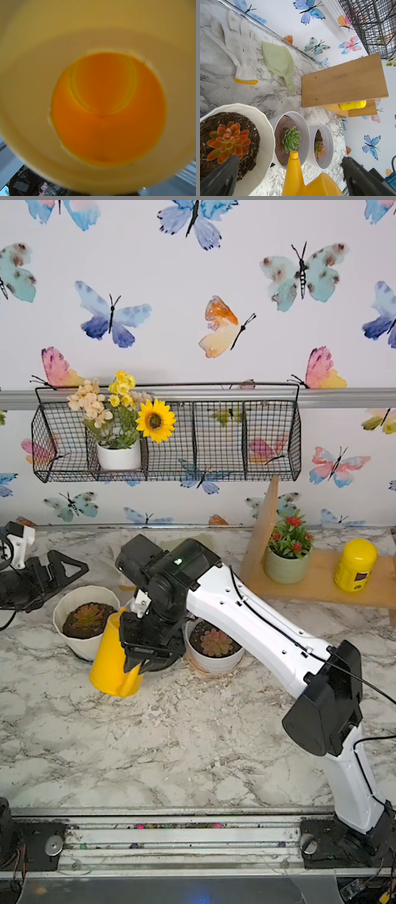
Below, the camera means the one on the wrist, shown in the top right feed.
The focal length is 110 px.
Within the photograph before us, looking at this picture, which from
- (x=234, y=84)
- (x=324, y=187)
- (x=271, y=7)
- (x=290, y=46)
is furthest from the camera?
(x=290, y=46)

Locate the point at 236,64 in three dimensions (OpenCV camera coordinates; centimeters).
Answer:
(-16.9, -8.6, 28.9)

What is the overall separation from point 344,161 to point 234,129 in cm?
17.4

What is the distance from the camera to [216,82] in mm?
264

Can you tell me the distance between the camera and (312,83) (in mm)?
505

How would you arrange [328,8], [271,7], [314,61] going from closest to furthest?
[271,7]
[328,8]
[314,61]

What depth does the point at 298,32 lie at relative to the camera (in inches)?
20.01

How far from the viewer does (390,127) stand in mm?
714

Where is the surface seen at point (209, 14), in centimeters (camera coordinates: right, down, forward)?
(-23.9, -21.1, 28.3)

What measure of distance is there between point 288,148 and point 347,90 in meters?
0.29

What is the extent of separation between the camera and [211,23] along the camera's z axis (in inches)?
11.14

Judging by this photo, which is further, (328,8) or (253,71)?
(328,8)

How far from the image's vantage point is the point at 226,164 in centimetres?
8.0

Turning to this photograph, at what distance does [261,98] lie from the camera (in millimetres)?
354

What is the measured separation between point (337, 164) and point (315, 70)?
1.754ft

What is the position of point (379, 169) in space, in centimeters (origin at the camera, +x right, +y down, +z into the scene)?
(50.8, 41.9, 72.0)

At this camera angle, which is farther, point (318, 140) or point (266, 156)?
point (318, 140)

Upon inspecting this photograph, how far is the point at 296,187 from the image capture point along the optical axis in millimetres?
181

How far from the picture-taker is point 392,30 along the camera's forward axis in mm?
532

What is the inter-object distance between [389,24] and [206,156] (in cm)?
72.9

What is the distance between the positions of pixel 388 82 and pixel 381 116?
0.21m

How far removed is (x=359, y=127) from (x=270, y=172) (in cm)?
71.6

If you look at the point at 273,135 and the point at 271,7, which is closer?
the point at 273,135
